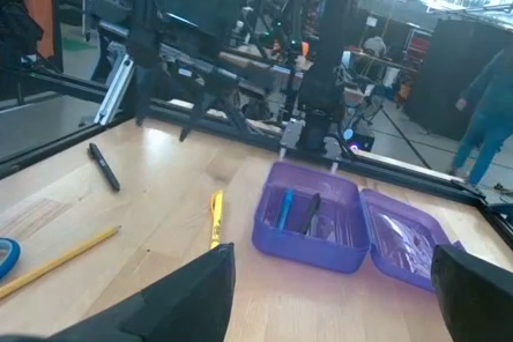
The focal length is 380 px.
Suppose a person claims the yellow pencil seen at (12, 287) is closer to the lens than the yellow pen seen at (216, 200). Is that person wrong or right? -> Right
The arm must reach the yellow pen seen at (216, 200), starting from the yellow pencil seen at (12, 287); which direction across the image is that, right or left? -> Right
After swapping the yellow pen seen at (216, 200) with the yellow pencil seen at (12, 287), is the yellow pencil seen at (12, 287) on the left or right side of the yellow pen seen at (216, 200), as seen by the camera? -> Right
